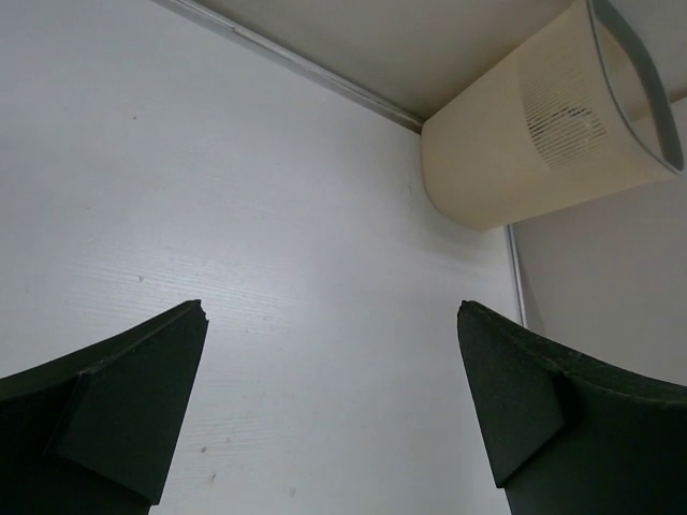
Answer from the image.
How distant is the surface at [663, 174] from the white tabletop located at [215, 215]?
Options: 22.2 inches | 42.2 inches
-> 22.2 inches
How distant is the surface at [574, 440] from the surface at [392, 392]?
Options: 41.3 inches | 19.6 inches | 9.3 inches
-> 19.6 inches
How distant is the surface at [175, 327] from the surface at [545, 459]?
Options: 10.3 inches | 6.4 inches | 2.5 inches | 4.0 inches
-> 4.0 inches
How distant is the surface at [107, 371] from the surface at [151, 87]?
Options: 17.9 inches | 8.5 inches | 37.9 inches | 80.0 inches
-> 17.9 inches
